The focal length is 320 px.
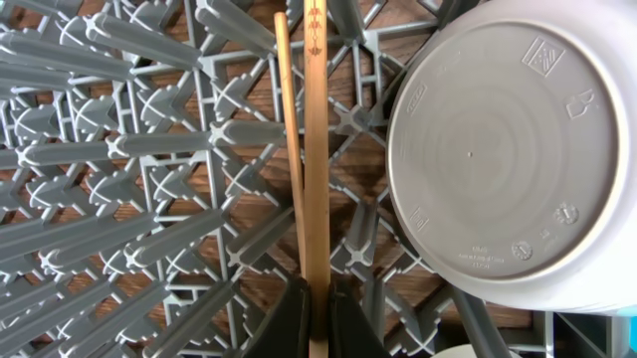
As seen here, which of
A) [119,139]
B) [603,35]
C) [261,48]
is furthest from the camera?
[261,48]

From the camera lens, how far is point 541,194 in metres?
0.091

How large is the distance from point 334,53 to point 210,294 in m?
0.173

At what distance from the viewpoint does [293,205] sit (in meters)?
0.207

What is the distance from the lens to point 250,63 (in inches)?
8.27

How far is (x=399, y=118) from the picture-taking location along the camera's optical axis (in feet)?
0.446

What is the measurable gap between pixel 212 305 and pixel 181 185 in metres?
0.082

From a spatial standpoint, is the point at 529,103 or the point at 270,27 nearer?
the point at 529,103

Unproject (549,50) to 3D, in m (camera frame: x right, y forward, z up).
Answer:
(0.062, 0.086, 0.035)

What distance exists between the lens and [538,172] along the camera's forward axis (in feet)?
0.299

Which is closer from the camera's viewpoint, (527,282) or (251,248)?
(527,282)

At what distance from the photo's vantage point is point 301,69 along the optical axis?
0.199 meters

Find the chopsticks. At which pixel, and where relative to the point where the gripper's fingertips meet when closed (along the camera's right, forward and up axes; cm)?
(316, 149), offset (0.0, -0.5, 4.2)

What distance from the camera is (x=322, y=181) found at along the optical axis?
0.091 metres

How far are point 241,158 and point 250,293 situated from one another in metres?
0.097

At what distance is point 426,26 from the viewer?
0.599 feet

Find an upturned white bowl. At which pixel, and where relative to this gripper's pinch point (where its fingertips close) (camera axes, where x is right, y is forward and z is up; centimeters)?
(508,149), offset (5.9, 0.3, 4.3)

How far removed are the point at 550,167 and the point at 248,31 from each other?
14.1 centimetres

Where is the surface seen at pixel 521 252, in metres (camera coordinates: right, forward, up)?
(0.062, 0.098, -0.022)
